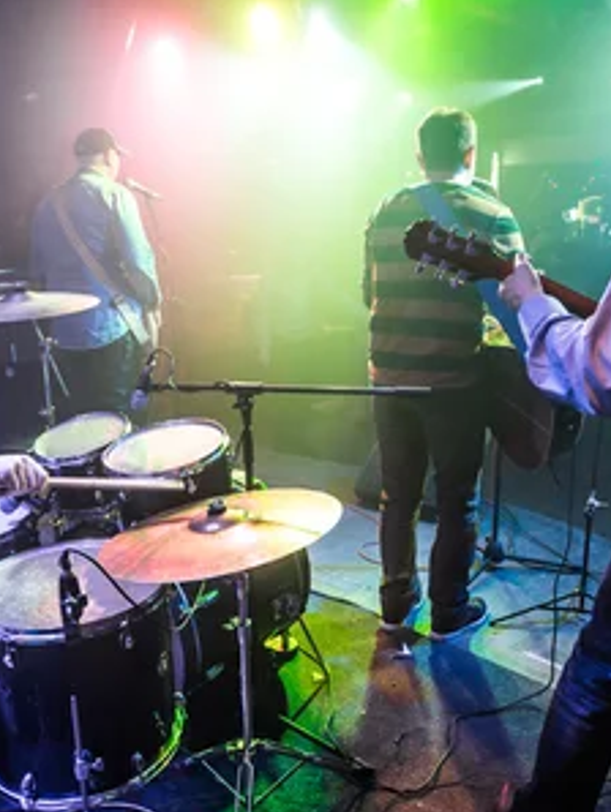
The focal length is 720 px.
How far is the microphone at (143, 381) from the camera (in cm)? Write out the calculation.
Opposite edges: (149, 350), (136, 412)
Actual size parallel to the image plane ≈ 23.9 cm
Apparent size = sqrt((149 - 136)^2 + (412 - 350)^2) = 63 px
Depth = focal length * actual size / apparent size = 720 * 23.9 / 63 = 273.1 cm
